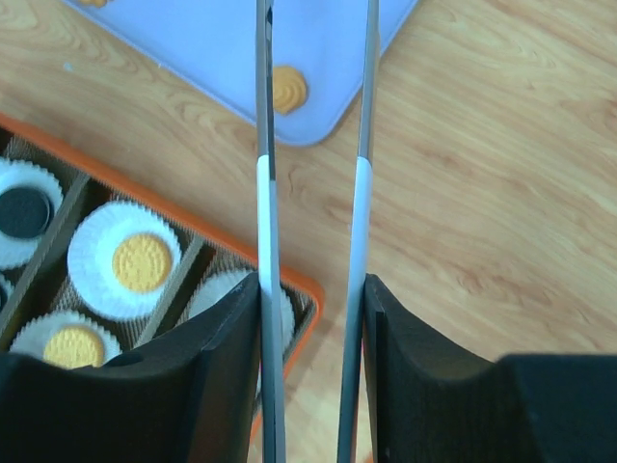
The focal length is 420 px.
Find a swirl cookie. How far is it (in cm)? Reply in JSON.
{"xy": [287, 77], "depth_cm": 34.9}
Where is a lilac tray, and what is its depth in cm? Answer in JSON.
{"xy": [194, 34], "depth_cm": 36.3}
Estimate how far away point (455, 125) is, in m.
0.36
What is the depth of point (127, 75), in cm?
36.5
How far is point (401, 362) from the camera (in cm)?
7.4
